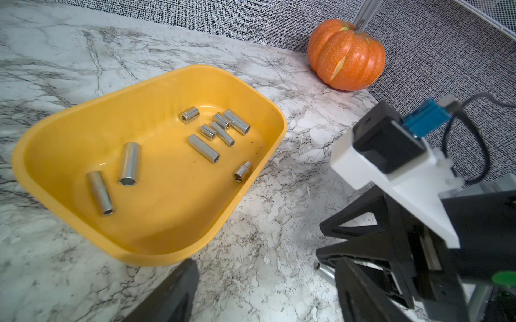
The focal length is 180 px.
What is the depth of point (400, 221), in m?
0.134
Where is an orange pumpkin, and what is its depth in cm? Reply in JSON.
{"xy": [346, 55], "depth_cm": 43.8}
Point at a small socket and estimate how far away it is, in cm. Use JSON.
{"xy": [190, 114], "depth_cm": 26.0}
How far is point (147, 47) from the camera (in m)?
0.329
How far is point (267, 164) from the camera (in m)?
0.278
